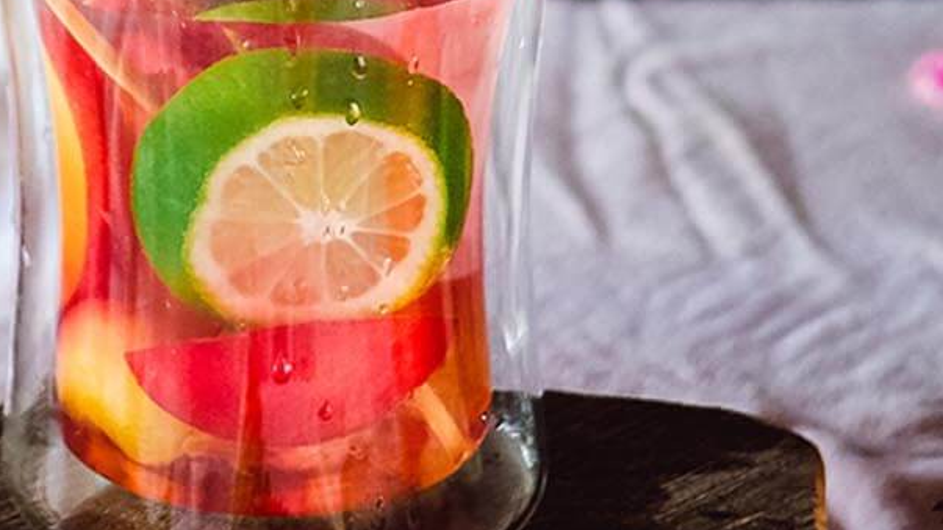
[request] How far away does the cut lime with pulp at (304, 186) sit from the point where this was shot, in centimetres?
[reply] 53.4 cm.
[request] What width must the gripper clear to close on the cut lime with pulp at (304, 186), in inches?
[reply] 1.8 in.
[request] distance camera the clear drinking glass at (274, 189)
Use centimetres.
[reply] 53.4 cm.
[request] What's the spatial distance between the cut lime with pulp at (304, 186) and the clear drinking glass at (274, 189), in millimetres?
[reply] 4 mm.
